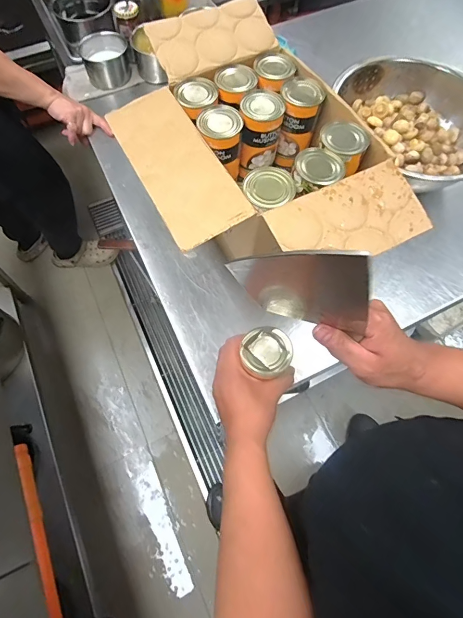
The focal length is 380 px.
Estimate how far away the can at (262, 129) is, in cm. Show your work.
Edge pixels: (261, 90), (260, 167)
Physical size ≈ 13.3 cm
Size in the image = √((261 - 260)² + (167 - 90)²) = 77 px
Depth = focal length × physical size / size in the image = 380 × 13.3 / 77 = 65.6 cm
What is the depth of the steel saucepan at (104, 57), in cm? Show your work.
Edge pixels: (104, 31), (104, 91)
Physical size ≈ 14.9 cm
Size in the image = 91 - 31 = 60 px
Depth = focal length × physical size / size in the image = 380 × 14.9 / 60 = 94.4 cm
